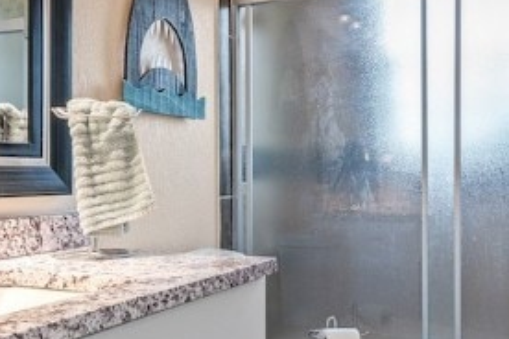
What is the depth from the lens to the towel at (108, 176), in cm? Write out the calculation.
Opposite edges: (91, 98), (116, 230)
True size parallel to the image plane ≈ 32.2 cm
Size in the image = √((116 − 91)² + (230 − 98)²) = 134 px
Focal length ≈ 640 px
Depth = focal length × true size ÷ size in the image = 640 × 32.2 ÷ 134 = 153.8 cm
